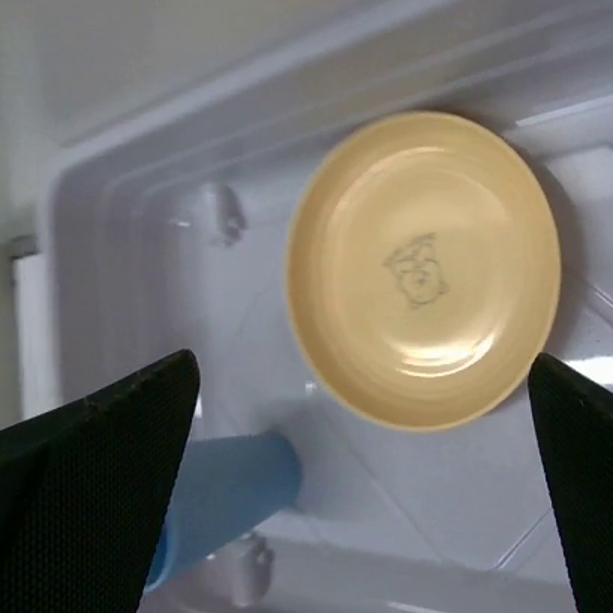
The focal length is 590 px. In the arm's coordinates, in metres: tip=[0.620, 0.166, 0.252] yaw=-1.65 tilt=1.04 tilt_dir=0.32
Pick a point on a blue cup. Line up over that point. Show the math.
Blue cup: at (237, 480)
Spot straight below the gripper: (597, 338)
Gap right in the image ≈ -0.219 m
Gap up in the image ≈ -0.098 m
Image right, in the arm's axes = (cos(yaw), sin(yaw)) = (cos(-1.65), sin(-1.65)) = (-0.079, -0.997)
Image up, in the arm's axes = (-sin(yaw), cos(yaw)) = (0.997, -0.079)
Move = gap right × image right + gap up × image up = -0.219 × (-0.079, -0.997) + (-0.098) × (0.997, -0.079) = (-0.080, 0.226) m
New position = tip + move = (0.620, 0.166) + (-0.080, 0.226) = (0.540, 0.392) m
Distance to move = √((-0.080)² + 0.226²) = 0.240 m
Lined up to begin with (within 0.02 m)? 0.240 ≥ 0.02, so no
